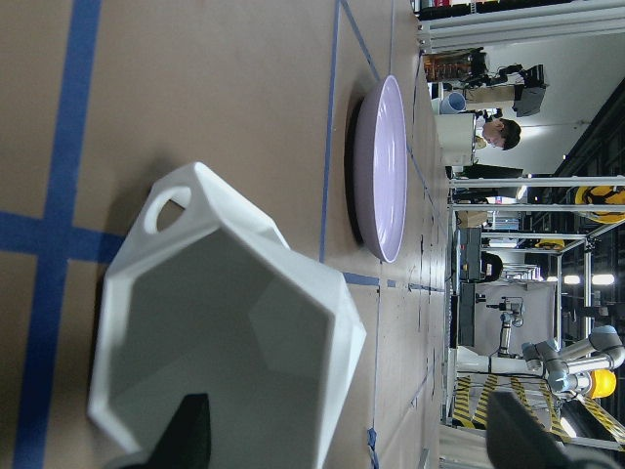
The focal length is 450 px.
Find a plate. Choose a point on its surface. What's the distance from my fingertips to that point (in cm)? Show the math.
Where the fingertips would meet: pixel (350, 398), depth: about 16.0 cm
Plate: pixel (389, 190), depth: about 56.6 cm
Ahead = object depth - fingertip depth = 56.6 - 16.0 = 40.6 cm
Right of the fingertips: about 7.9 cm
Down from the fingertips: about -11.3 cm
Straight-line distance = sqrt(ahead^2 + right^2 + down^2) = sqrt(40.6^2 + 7.9^2 + (-11.3)^2) = 42.9 cm
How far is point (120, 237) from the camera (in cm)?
15.2
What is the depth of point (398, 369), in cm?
75.1
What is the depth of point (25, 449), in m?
0.121
